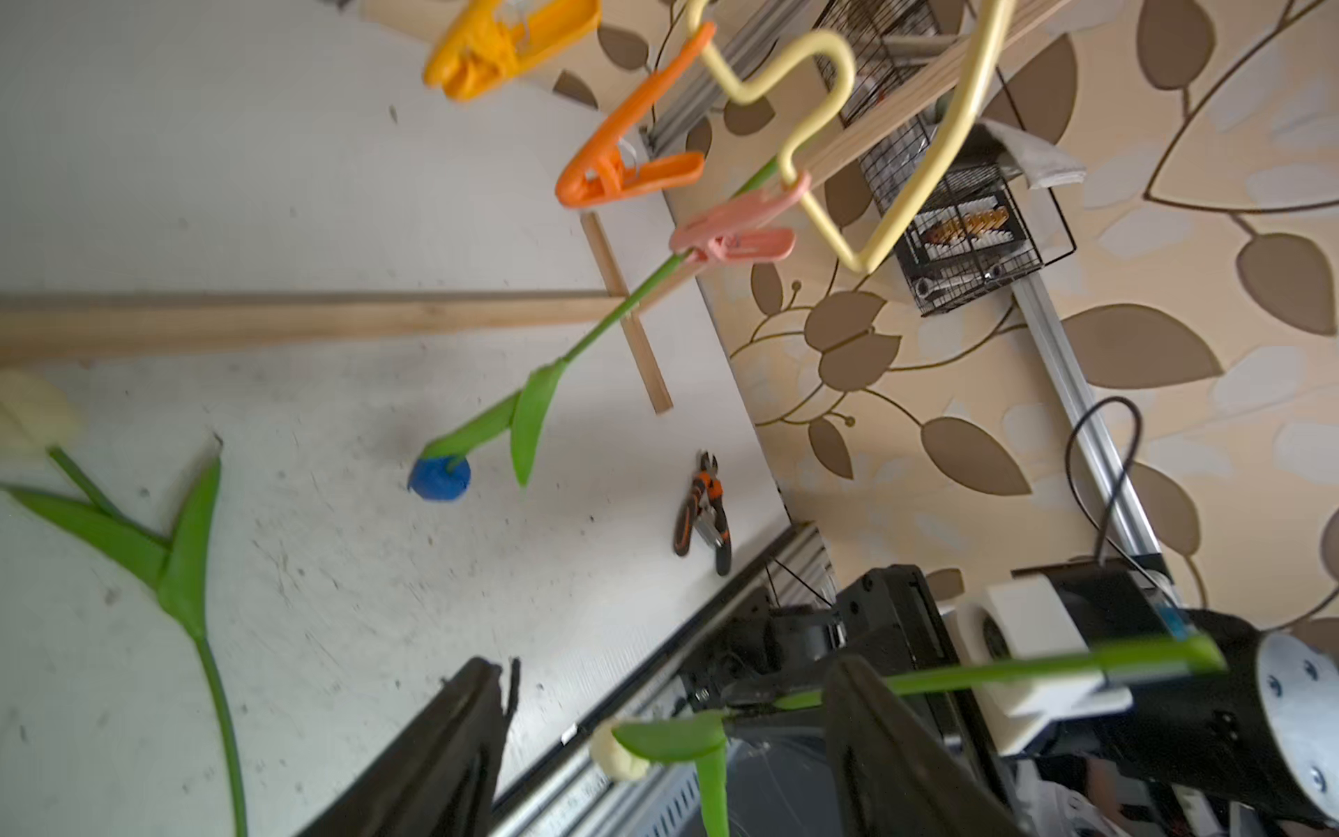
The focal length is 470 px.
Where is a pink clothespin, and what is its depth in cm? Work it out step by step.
Location: (718, 228)
Edge pixels: (734, 198), (758, 261)
Apparent size = sqrt((758 - 734)**2 + (261 - 198)**2) = 67 px
Actual size ~ 2.9 cm
Distance = focal length * actual size / apparent size = 470 * 2.9 / 67 = 20.3 cm
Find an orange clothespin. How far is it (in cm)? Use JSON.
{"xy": [485, 50], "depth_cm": 15.7}
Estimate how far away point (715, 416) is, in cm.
72.2
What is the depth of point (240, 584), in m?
0.300
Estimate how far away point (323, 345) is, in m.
0.374
